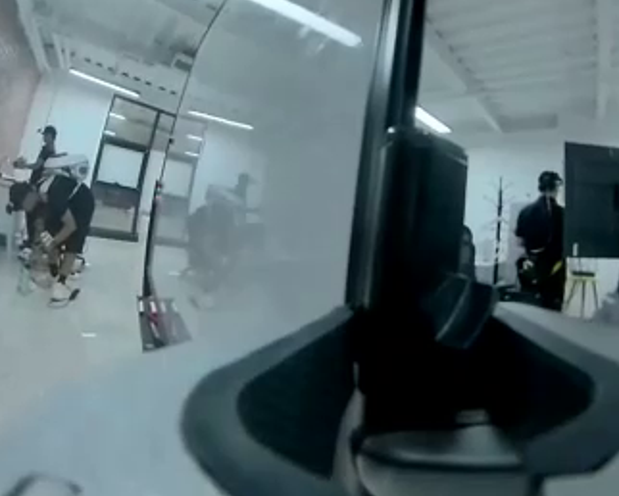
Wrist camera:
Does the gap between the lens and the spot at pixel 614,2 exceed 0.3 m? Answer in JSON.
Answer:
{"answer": true}
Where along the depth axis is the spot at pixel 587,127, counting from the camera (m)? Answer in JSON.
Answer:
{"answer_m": 2.10}
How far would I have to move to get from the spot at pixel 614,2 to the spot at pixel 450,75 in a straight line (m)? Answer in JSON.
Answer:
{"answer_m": 1.49}
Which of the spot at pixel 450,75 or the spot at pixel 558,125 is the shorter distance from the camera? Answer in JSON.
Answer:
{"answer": "spot at pixel 450,75"}
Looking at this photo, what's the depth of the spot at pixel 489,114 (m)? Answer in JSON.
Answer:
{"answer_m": 2.64}
